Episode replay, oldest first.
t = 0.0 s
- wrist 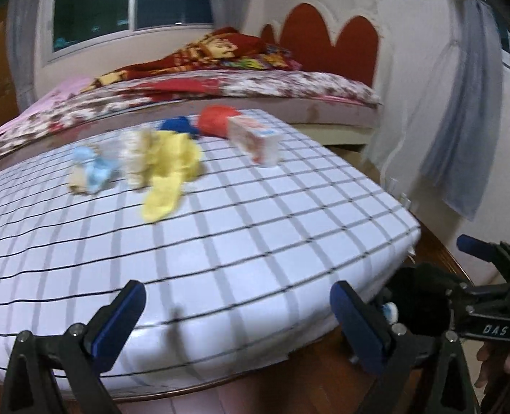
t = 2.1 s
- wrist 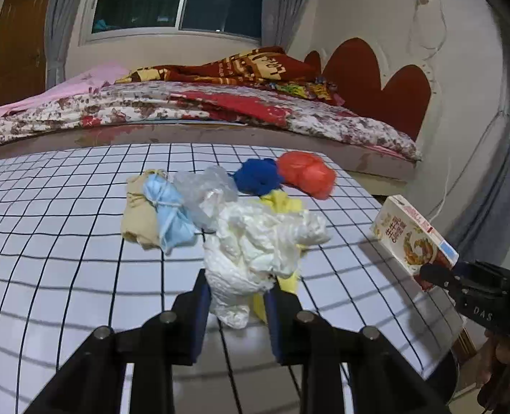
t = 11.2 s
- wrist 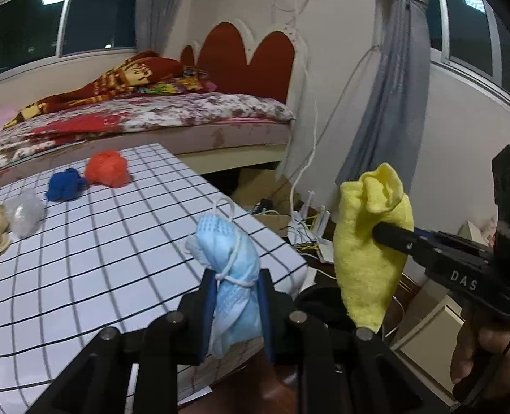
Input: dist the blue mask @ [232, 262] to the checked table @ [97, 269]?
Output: 0.189 metres or so.
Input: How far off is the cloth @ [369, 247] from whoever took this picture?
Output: Maybe 0.174 metres.
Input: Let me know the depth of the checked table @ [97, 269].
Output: It's about 0.193 metres away.
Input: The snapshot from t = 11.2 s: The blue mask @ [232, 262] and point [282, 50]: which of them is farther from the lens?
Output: point [282, 50]
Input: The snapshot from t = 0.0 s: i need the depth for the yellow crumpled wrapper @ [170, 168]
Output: The camera is 0.249 metres from the yellow crumpled wrapper @ [170, 168].
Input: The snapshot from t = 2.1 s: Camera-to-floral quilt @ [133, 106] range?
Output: 0.430 metres.
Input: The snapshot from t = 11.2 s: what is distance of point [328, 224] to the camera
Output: Point [328, 224] sits about 1.065 metres away.
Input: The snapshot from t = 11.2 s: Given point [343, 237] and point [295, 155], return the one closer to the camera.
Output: point [343, 237]
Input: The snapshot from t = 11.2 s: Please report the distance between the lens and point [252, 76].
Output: Depth: 1.106 metres.
